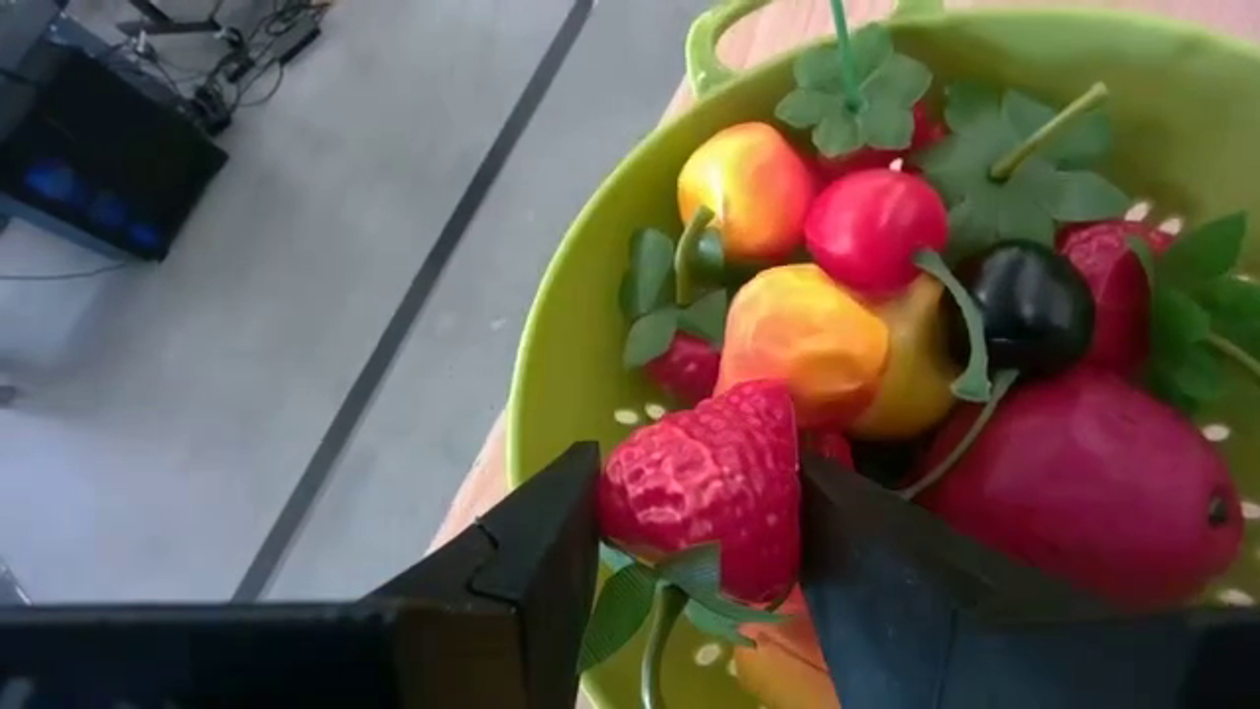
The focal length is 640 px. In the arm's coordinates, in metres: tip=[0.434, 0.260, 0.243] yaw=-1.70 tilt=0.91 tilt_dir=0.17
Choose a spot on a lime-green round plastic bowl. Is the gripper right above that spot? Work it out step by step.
Lime-green round plastic bowl: at (589, 314)
Going straight down, the gripper lands at: (694, 471)
Gap right in the image: about -0.024 m
Gap up in the image: about 0.041 m
Image right, in the arm's axes = (cos(yaw), sin(yaw)) = (cos(-1.70), sin(-1.70)) = (-0.129, -0.992)
Image up, in the arm's axes = (-sin(yaw), cos(yaw)) = (0.992, -0.129)
Move = gap right * image right + gap up * image up = -0.024 * (-0.129, -0.992) + 0.041 * (0.992, -0.129) = (0.044, 0.019) m
New position = tip + move = (0.434, 0.260) + (0.044, 0.019) = (0.478, 0.279) m
Length of the move = sqrt(0.044^2 + 0.019^2) = 0.048 m
Lined up (within 0.02 m)? 0.048 >= 0.02, so no
